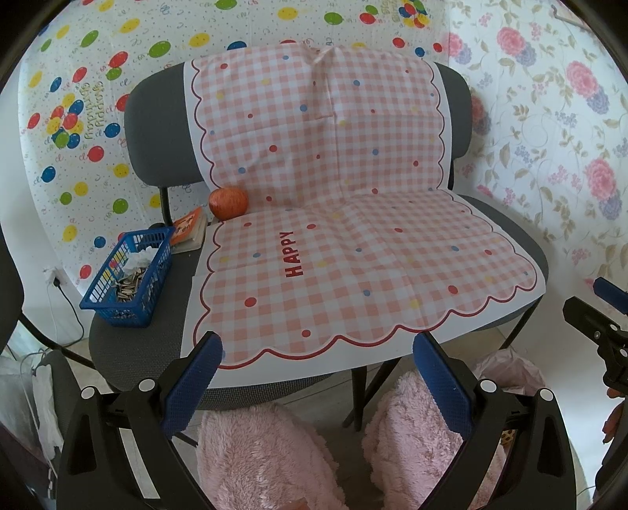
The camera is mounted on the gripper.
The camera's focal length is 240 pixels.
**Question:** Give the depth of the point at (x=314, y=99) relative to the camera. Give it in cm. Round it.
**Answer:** ~38 cm

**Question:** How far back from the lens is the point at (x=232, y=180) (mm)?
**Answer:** ~457 mm

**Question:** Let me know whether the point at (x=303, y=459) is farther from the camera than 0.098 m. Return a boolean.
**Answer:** true

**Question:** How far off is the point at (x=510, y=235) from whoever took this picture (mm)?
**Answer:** ~378 mm

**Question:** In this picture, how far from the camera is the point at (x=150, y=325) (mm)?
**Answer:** ~258 mm

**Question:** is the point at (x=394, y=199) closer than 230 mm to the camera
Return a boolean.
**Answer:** false

